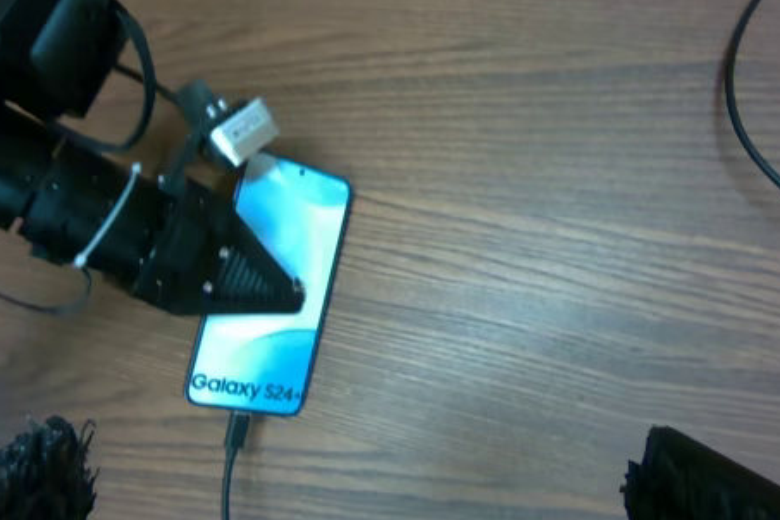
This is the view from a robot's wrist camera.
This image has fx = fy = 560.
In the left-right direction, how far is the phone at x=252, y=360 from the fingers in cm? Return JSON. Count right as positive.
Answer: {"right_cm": -7.6}
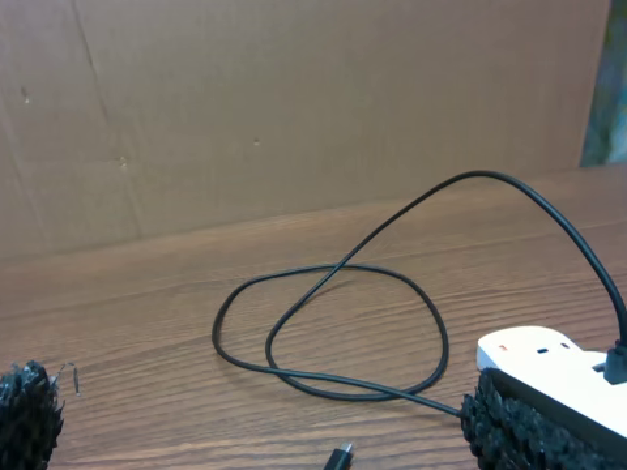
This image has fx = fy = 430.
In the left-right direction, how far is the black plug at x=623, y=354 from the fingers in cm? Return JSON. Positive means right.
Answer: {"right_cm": 12.4}
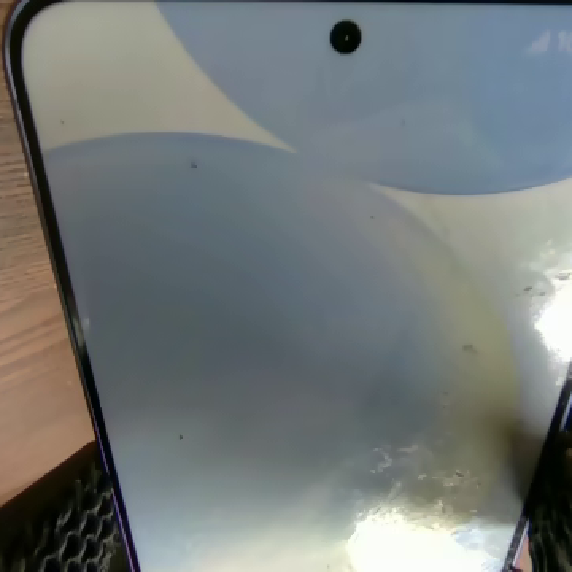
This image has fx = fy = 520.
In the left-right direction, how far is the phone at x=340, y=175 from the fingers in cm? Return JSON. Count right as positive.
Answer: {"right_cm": 0.5}
